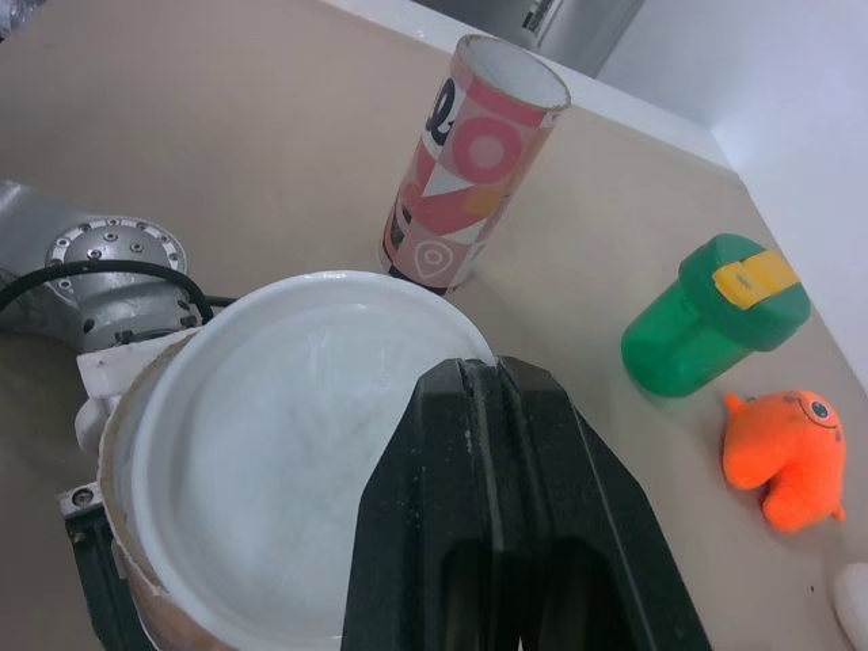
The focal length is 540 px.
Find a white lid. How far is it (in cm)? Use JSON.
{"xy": [273, 417], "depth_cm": 10.3}
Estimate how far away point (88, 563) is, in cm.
18.4
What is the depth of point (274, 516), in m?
0.097
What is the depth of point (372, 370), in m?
0.109
